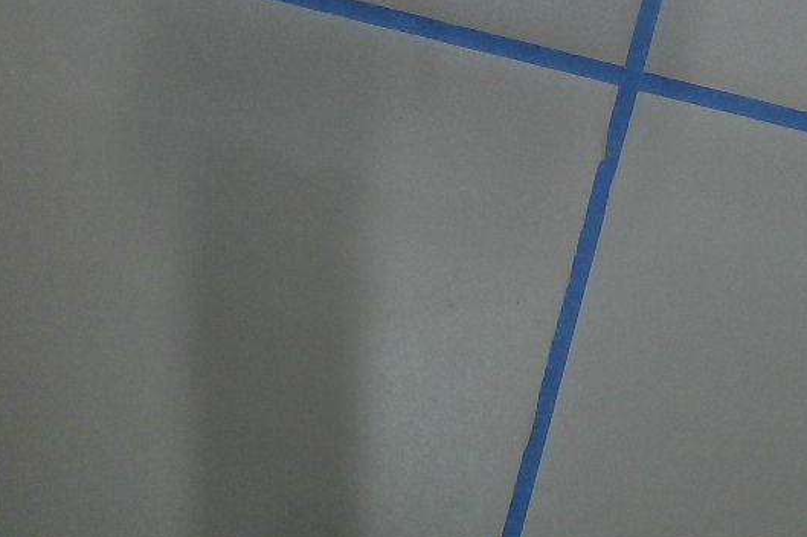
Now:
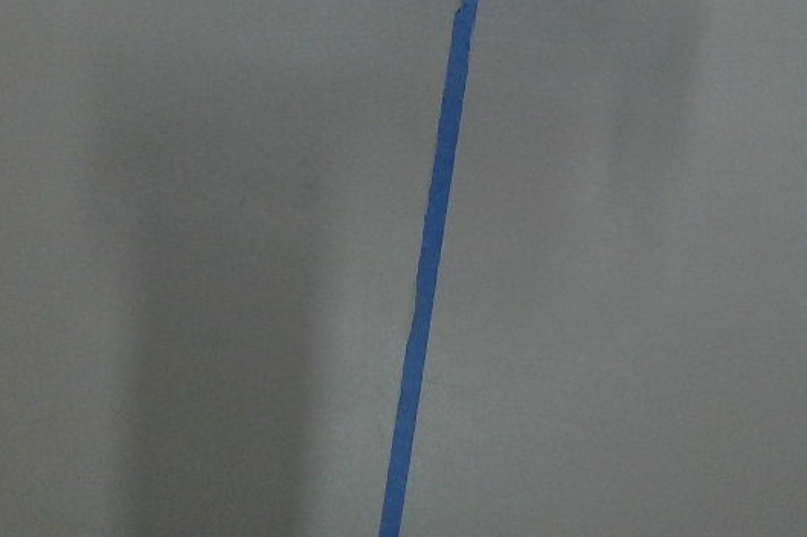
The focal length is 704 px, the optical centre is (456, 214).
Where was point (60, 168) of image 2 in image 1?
[231, 268]
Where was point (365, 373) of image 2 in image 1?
[482, 473]
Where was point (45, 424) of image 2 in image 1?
[190, 493]
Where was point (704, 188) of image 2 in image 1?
[802, 336]
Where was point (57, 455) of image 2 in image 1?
[198, 521]
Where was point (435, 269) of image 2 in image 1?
[555, 386]
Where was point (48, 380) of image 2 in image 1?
[198, 454]
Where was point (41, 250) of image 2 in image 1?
[206, 339]
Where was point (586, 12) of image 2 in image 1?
[714, 173]
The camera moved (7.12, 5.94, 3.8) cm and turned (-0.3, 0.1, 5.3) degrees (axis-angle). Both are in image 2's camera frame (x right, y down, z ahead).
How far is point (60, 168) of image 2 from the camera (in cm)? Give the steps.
In image 1: (231, 268)
Lens distortion: small
With the camera's turn undone = (231, 268) rotated by (0.3, -0.1, -5.3) degrees = (236, 285)
Disparity in x = 236 - 60 = 176 px
Pixels from centre = 236 - 456 = -220 px
Depth = (focal length * move right - pixels from centre * move ahead) / disparity = (704 * 7.12 - (-220) * 3.8) / 176 = (5012.48 - (-836)) / 176 = 5848.48 / 176 = 33.2 cm
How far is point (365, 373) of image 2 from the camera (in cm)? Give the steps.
In image 1: (482, 473)
Lens distortion: small
With the camera's turn undone = (482, 473) rotated by (0.3, -0.1, -5.3) degrees = (504, 465)
Disparity in x = 504 - 365 = 139 px
Pixels from centre = 504 - 456 = 48 px
Depth = (focal length * move right - pixels from centre * move ahead) / disparity = (704 * 7.12 - 48 * 3.8) / 139 = (5012.48 - 182.4) / 139 = 4830.08 / 139 = 34.7 cm
